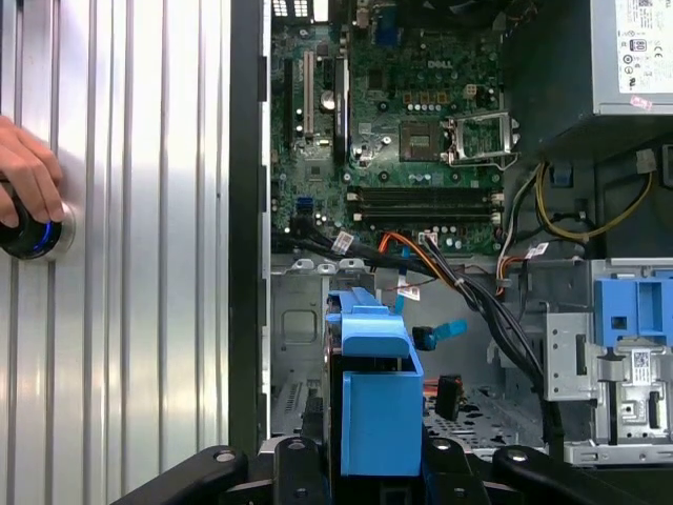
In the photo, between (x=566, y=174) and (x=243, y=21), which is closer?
(x=243, y=21)

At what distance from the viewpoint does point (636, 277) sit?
290 mm

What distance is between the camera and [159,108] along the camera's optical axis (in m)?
0.454

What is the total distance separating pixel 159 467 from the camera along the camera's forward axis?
1.442ft

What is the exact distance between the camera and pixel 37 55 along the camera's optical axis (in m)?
0.454

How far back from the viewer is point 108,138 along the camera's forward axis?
1.482ft

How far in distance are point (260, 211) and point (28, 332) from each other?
13.35 inches

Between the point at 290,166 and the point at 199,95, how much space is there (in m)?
0.136

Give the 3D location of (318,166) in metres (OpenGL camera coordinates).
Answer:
(-0.017, 0.094, -0.434)

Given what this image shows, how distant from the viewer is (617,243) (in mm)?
409

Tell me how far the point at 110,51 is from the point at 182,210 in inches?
7.73

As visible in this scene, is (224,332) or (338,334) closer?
(338,334)

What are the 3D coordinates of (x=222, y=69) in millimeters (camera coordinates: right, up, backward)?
(-124, 207, -459)

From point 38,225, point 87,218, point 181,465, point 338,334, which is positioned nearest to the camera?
point 181,465

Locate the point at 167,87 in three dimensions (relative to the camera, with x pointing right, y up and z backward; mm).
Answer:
(-183, 187, -456)

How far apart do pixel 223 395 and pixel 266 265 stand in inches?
8.95

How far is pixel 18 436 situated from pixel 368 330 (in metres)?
0.496

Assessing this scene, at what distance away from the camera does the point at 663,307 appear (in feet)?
0.917

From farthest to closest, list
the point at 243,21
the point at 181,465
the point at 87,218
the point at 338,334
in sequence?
the point at 87,218 > the point at 243,21 > the point at 338,334 > the point at 181,465

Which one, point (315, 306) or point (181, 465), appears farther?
point (315, 306)

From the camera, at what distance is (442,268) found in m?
0.380

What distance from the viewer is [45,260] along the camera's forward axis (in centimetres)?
44.0

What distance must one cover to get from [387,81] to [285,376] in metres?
0.329
